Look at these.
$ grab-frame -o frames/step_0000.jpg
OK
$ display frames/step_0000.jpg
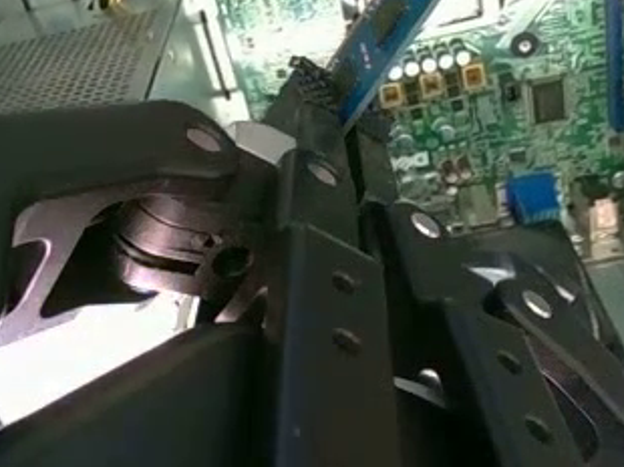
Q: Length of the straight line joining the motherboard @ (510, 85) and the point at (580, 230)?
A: 0.076 m
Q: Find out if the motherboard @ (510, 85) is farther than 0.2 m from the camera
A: yep
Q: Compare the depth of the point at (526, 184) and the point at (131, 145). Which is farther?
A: the point at (526, 184)
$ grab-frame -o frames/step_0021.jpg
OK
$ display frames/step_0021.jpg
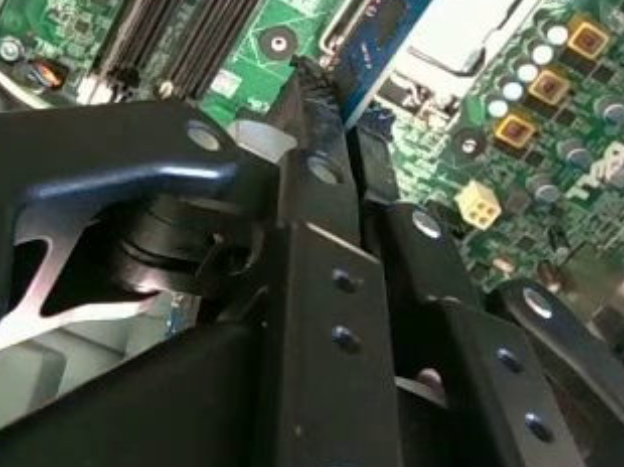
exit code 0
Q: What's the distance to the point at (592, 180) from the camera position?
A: 0.285 m
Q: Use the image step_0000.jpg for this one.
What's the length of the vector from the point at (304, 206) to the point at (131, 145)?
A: 0.025 m
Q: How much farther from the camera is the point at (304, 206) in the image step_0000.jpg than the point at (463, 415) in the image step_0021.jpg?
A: 0.021 m
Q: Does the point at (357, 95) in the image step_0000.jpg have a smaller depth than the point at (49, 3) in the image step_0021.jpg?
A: yep
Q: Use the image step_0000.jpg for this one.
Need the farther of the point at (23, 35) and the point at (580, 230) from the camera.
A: the point at (580, 230)
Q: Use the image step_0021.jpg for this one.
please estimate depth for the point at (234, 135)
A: 0.131 m
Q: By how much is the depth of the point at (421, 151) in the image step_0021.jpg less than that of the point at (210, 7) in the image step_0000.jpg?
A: 0.059 m
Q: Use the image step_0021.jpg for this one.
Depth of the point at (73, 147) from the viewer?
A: 0.095 m
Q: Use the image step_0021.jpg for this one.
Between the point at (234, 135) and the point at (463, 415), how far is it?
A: 0.062 m
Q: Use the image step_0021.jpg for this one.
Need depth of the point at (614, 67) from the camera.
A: 0.260 m
